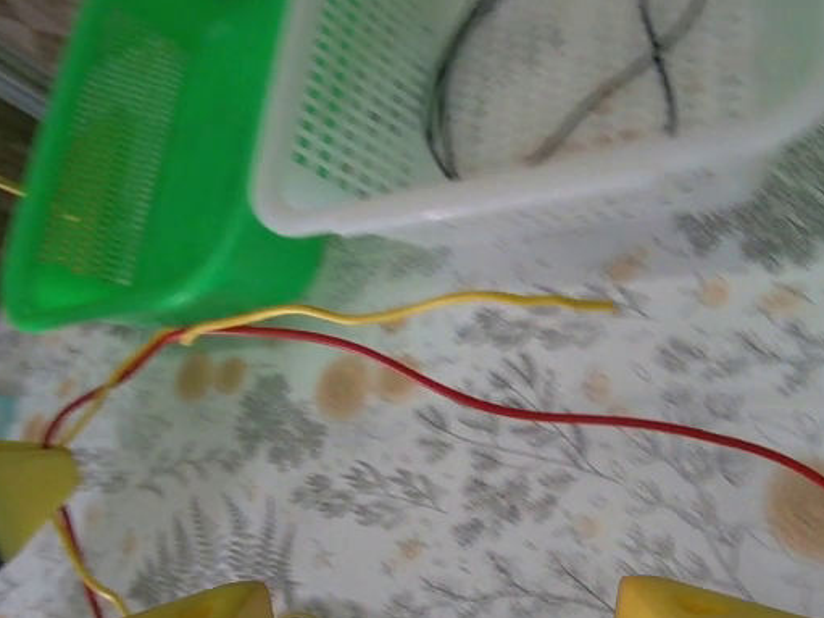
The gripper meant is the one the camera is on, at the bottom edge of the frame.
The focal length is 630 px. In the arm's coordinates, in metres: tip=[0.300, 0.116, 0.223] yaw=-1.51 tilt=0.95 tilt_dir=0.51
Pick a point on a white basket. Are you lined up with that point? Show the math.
White basket: at (771, 55)
Going straight down, the gripper lands at: (699, 612)
Gap right in the image ≈ 0.076 m
Gap up in the image ≈ 0.243 m
Image right, in the arm's axes = (cos(yaw), sin(yaw)) = (cos(-1.51), sin(-1.51)) = (0.061, -0.998)
Image up, in the arm's axes = (-sin(yaw), cos(yaw)) = (0.998, 0.061)
Move = gap right × image right + gap up × image up = 0.076 × (0.061, -0.998) + 0.243 × (0.998, 0.061) = (0.247, -0.061) m
Target = tip + move = (0.300, 0.116) + (0.247, -0.061) = (0.547, 0.055) m
Distance to move = √(0.247² + (-0.061)²) = 0.254 m
Lined up (within 0.02 m)? 0.254 ≥ 0.02, so no
